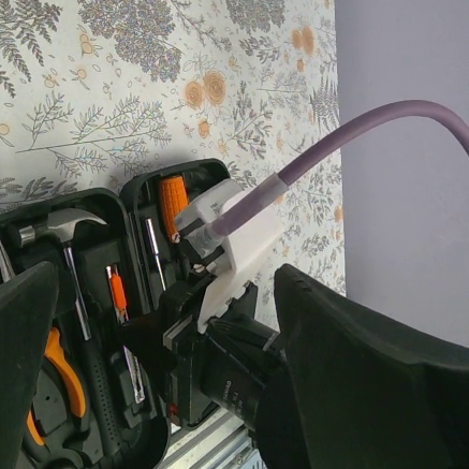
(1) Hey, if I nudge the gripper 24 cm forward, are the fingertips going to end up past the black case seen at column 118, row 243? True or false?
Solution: True.
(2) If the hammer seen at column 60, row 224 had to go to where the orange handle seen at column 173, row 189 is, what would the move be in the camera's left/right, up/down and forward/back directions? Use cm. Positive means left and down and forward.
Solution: -8.2, -3.1, 8.2
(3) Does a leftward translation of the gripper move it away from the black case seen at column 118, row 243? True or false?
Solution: False.
